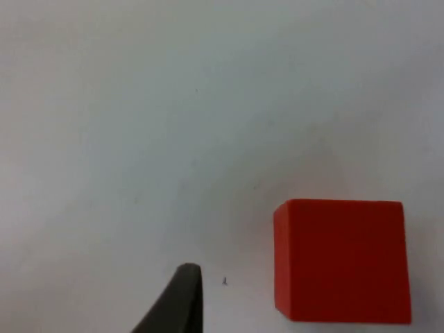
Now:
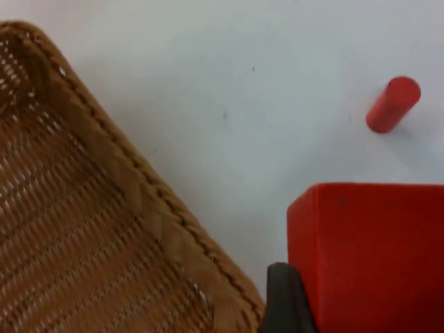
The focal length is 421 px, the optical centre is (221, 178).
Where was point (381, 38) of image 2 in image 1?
out of view
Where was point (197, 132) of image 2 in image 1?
out of view
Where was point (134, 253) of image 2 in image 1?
out of view
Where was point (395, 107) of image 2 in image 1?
out of view
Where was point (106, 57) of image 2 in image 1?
out of view
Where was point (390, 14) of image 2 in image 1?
out of view
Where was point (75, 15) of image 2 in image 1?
out of view
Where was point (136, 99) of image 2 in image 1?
out of view
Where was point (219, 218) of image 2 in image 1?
out of view
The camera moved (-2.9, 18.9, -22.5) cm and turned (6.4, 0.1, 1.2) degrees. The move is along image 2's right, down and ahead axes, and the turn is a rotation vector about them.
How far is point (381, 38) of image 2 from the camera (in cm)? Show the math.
Same point in image 1: out of view, so can't triangulate
Depth by eye: about 44.6 cm
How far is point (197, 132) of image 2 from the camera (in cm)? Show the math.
Same point in image 1: out of view, so can't triangulate
Depth by eye: about 41.4 cm
